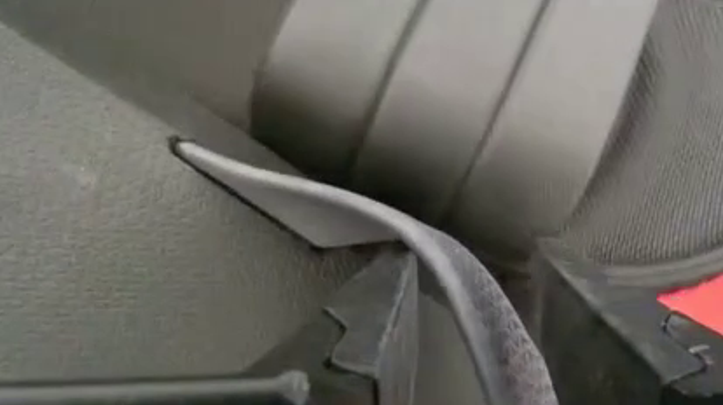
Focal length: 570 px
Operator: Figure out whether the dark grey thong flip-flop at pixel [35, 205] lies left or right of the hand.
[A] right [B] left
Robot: B
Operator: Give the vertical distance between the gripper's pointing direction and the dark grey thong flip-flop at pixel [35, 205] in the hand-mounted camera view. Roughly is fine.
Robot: Up by 9 mm.
